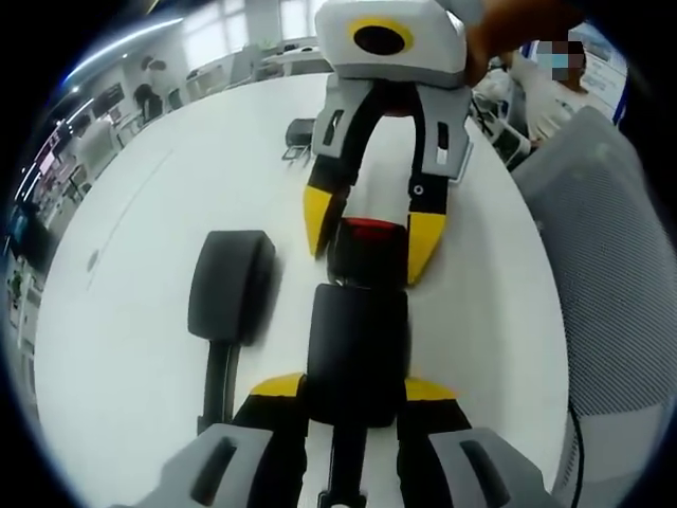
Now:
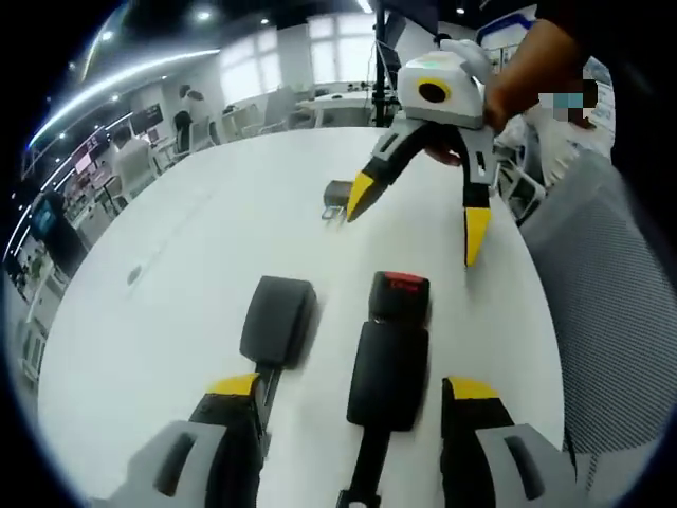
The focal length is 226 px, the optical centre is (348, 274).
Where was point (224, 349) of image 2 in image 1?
[175, 328]
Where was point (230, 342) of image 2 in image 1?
[182, 317]
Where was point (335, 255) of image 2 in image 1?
[298, 199]
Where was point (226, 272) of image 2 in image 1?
[177, 235]
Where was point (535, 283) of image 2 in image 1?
[533, 231]
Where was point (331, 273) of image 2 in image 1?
[293, 220]
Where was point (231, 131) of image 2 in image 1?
[196, 96]
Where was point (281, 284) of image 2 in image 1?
[230, 238]
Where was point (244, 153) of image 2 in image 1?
[204, 111]
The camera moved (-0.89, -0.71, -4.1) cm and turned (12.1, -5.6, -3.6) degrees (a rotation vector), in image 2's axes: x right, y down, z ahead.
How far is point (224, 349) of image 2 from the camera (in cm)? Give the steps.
In image 1: (175, 328)
Lens distortion: too large to triangulate
Depth by eye ~ 18.0 cm
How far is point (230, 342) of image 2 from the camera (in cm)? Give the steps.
In image 1: (182, 317)
Lens distortion: too large to triangulate
Depth by eye ~ 18.6 cm
